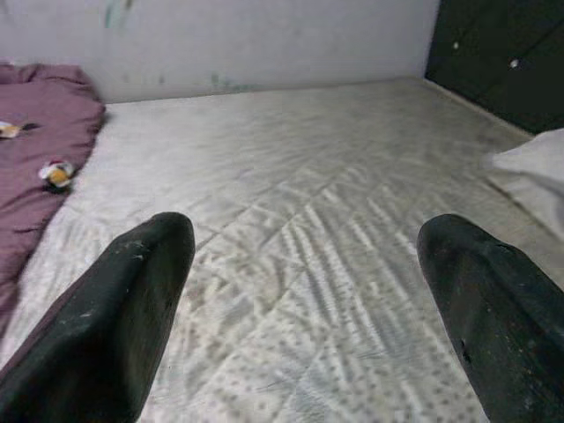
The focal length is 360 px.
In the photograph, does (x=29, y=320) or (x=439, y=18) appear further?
(x=439, y=18)

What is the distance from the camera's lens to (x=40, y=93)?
3.378 feet

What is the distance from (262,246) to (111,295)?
58.0 cm

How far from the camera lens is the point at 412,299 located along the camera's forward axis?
1.788ft

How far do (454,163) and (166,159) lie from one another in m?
0.713

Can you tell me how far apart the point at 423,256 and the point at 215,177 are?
75.7cm

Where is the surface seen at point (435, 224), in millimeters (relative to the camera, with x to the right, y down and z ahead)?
(41, 3, 96)

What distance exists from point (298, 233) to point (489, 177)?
46.3 cm

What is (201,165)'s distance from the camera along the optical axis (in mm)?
870

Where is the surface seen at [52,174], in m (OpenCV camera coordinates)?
(-0.506, -0.084, 0.775)

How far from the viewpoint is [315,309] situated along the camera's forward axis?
1.743 ft

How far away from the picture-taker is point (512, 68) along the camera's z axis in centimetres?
101.4

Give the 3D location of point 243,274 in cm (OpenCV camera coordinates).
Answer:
(-6.7, 10.2, 58.9)

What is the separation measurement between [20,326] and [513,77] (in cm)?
127.6

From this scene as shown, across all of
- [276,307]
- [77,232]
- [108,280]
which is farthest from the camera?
[77,232]

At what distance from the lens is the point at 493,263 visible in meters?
0.071

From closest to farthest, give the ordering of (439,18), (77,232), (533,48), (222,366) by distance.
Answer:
(222,366), (77,232), (533,48), (439,18)

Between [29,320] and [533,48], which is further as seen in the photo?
[533,48]

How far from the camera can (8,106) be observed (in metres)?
0.989

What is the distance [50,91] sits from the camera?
1.040m

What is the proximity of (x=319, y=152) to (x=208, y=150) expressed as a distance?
0.948 ft

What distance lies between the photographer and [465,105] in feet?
3.864

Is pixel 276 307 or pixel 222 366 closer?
pixel 222 366
